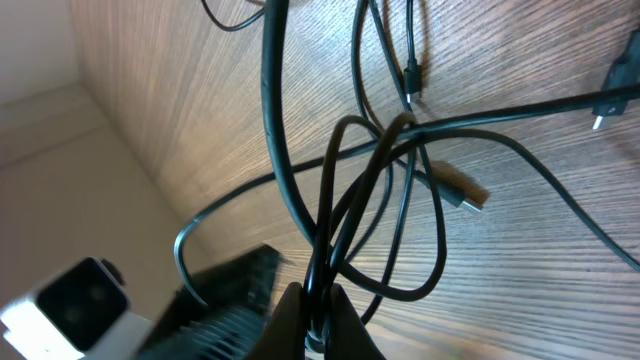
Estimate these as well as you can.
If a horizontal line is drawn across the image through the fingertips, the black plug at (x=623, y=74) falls above it.
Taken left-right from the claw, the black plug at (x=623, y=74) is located 5.2 inches to the right.
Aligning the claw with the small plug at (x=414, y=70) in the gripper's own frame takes 2.3 inches to the right and 2.0 inches up.
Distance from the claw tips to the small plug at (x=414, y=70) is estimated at 6.1 inches.
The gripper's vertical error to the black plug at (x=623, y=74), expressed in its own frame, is 2.2 inches up.
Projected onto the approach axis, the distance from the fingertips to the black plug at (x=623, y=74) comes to 2.9 inches.
